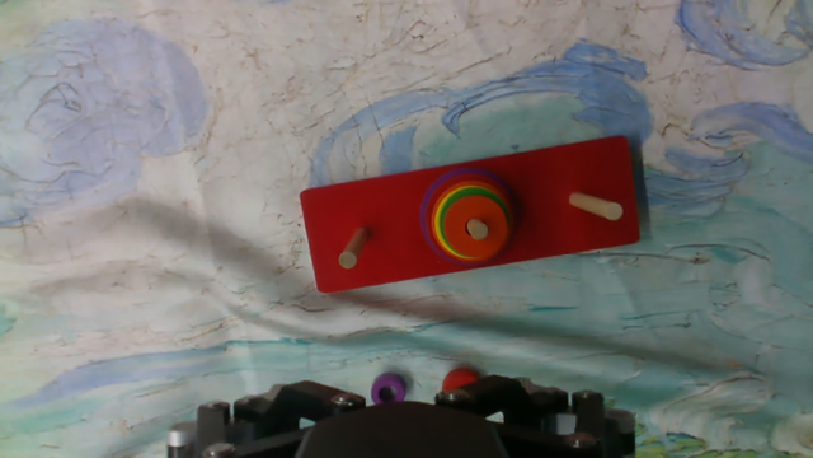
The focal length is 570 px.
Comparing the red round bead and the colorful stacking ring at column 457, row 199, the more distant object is the red round bead.
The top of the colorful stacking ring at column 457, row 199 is 0.051 m above the tabletop.
